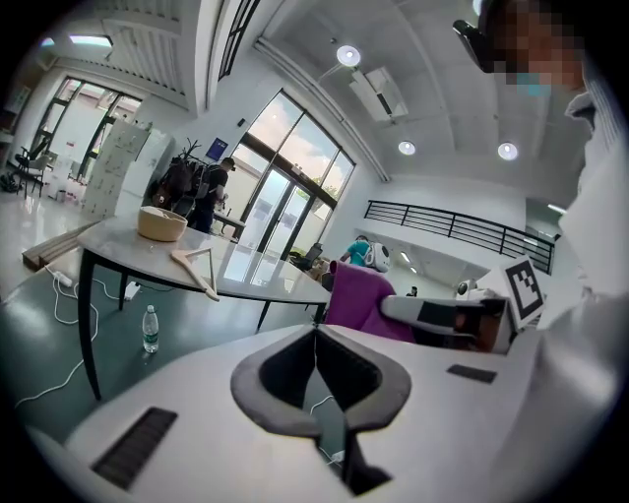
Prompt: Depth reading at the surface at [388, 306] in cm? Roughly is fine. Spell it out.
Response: fourteen centimetres

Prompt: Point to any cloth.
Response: [357, 301]

